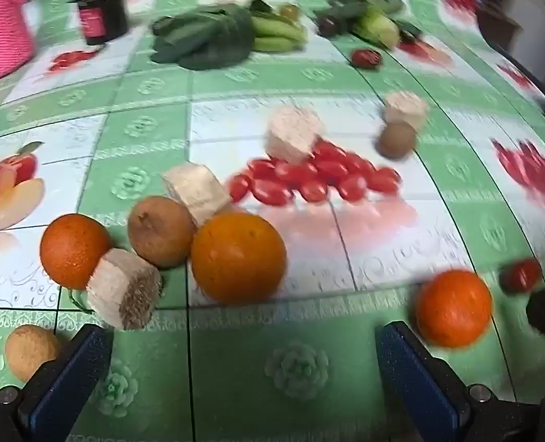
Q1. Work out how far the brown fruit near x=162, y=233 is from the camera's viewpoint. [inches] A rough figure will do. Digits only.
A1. 4

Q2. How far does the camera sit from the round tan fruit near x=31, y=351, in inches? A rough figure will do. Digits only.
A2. 3

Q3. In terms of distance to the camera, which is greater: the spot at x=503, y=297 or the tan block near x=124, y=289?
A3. spot at x=503, y=297

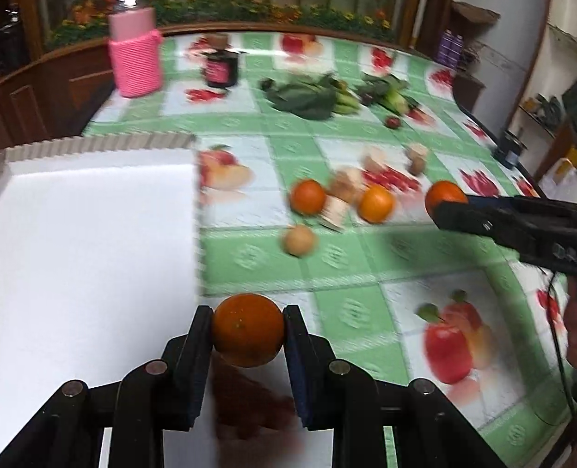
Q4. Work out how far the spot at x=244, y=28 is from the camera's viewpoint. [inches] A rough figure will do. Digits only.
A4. 38

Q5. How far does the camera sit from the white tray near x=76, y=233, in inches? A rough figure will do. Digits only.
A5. 7

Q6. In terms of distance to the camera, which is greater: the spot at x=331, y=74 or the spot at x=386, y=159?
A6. spot at x=331, y=74

